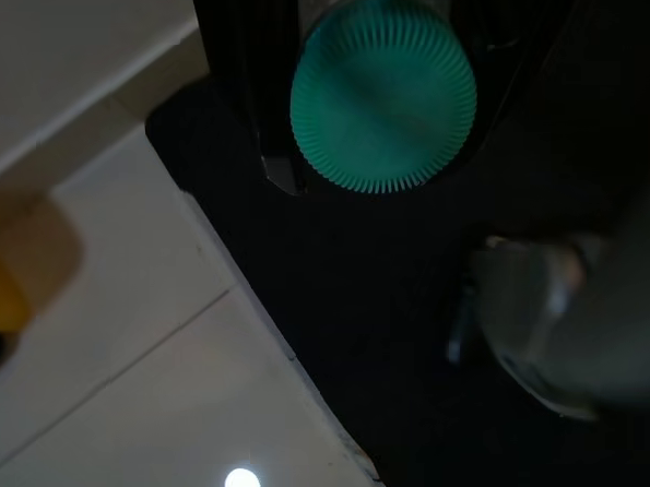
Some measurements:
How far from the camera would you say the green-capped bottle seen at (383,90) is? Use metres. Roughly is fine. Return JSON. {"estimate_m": 0.07}
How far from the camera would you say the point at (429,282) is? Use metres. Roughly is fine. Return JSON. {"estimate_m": 0.48}
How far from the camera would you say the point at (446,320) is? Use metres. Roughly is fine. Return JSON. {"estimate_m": 0.47}
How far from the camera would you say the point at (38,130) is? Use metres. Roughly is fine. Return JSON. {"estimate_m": 0.53}
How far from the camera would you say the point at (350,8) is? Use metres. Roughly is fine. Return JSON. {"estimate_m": 0.06}
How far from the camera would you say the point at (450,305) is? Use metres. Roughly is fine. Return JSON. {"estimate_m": 0.47}
